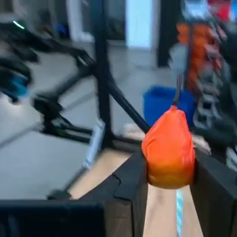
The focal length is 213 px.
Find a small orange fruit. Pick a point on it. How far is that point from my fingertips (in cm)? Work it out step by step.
Where the fingertips would meet: at (166, 155), depth ≈ 10.9 cm
Small orange fruit: at (169, 149), depth ≈ 9.3 cm
Forward = object depth - fingertip depth = 9.3 - 10.9 = -1.6 cm
Right of the fingertips ≈ 0.0 cm
Down from the fingertips ≈ -0.5 cm
Distance = √(forward² + right² + down²) = √((-1.6)² + 0.0² + (-0.5)²) = 1.7 cm
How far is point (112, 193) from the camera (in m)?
0.060
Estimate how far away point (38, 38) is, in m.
0.675
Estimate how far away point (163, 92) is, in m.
2.440
